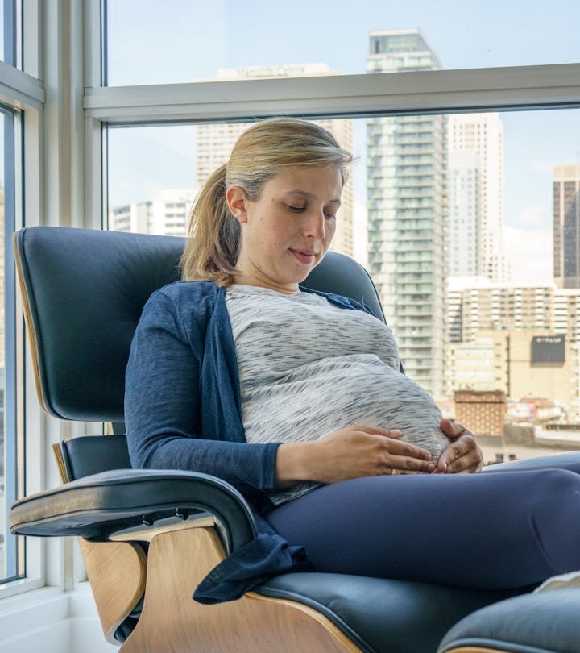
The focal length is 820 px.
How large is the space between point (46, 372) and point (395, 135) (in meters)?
1.18

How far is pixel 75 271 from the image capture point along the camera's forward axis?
4.67 ft

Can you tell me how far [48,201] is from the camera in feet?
6.89

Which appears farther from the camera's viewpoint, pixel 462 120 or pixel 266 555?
pixel 462 120

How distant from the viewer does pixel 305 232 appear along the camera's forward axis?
58.1 inches

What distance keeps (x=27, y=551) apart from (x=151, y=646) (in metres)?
1.15

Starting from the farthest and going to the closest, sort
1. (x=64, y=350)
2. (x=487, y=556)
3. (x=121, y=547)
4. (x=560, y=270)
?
(x=560, y=270)
(x=64, y=350)
(x=121, y=547)
(x=487, y=556)

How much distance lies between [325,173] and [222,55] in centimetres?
86

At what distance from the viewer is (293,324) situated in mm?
1383

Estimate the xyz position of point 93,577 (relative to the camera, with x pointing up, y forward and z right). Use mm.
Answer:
(-370, 1212, -289)

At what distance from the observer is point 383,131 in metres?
2.14

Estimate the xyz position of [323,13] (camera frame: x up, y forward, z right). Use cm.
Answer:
(81, 213, 9)

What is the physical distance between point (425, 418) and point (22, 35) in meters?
1.52

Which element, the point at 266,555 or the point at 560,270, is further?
the point at 560,270

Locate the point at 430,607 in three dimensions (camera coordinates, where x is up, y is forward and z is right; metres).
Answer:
(-0.30, 0.88, 0.15)

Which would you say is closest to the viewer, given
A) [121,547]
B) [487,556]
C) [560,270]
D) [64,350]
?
[487,556]

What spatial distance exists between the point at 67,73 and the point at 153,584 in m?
1.50

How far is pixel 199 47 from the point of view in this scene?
2184 mm

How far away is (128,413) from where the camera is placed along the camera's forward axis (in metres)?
1.27

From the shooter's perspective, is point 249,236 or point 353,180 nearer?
point 249,236

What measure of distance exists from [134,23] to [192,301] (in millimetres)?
1145

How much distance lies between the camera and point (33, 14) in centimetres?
210

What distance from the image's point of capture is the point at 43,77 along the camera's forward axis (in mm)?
2107
